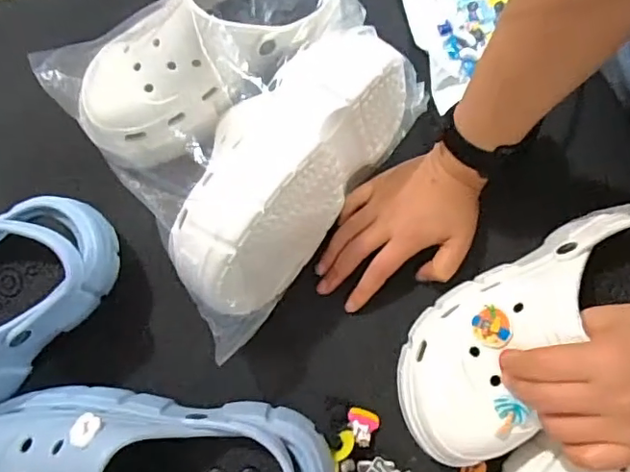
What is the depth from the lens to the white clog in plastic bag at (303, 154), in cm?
44.1
